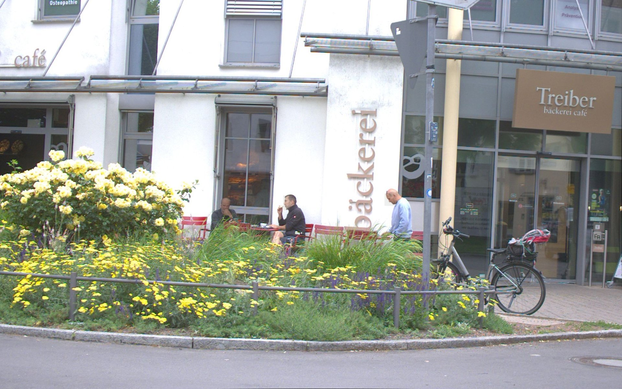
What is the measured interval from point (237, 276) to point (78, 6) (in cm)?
1250

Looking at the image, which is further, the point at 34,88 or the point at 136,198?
the point at 34,88

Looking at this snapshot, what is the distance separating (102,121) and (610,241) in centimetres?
994

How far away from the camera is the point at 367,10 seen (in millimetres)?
18999

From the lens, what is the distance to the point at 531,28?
1957cm

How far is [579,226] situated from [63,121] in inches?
403

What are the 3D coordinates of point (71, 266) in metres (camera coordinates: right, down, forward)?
(-2.33, 0.74, 10.88)

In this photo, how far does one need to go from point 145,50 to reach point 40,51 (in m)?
2.10

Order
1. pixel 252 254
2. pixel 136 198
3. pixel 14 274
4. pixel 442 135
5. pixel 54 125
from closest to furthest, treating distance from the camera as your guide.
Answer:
pixel 14 274
pixel 252 254
pixel 136 198
pixel 442 135
pixel 54 125

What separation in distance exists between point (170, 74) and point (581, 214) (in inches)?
331

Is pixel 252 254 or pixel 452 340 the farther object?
pixel 252 254

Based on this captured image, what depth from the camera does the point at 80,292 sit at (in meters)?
9.97

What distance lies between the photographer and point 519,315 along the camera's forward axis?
539 inches

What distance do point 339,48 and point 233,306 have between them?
1012cm

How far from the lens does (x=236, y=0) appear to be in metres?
19.9

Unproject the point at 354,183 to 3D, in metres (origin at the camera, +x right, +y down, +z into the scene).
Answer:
(0.78, -0.13, 19.00)

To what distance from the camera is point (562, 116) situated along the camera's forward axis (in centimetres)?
1908

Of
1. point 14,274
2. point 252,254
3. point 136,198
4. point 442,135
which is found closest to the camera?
point 14,274

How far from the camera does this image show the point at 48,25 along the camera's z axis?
2145 cm

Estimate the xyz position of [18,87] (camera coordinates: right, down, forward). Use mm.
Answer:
(-5674, -1995, 21691)

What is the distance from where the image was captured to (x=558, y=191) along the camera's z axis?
21.8m

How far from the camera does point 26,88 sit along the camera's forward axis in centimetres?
2170

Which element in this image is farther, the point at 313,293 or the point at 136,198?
the point at 136,198
